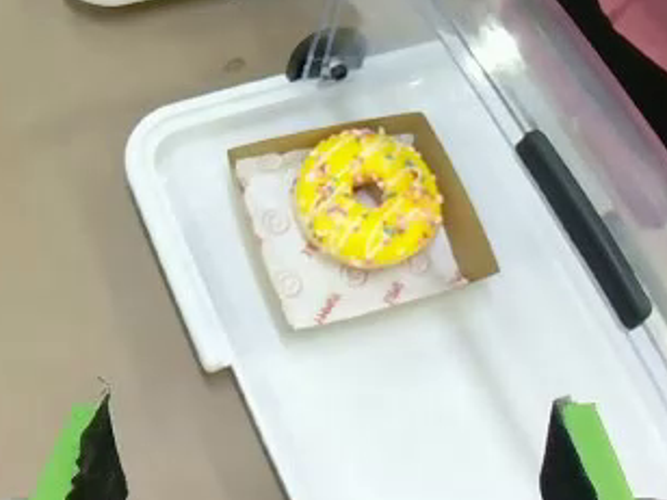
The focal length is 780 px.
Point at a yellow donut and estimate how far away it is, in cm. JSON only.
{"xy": [360, 159], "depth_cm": 50.0}
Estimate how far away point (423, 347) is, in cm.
48.1
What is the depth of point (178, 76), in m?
0.560
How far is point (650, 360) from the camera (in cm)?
29.6
